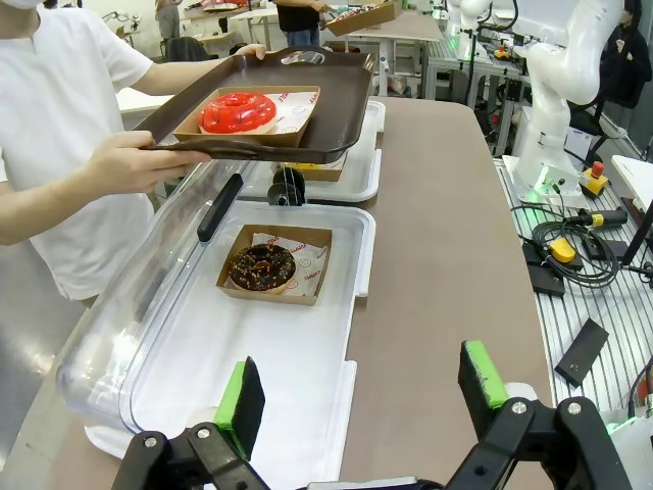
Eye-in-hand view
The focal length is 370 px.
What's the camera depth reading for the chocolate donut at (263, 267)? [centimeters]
51.1 centimetres.

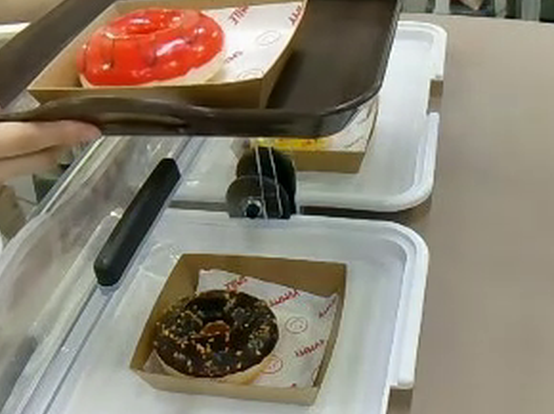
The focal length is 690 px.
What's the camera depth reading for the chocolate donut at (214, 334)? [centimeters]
51.1 centimetres.

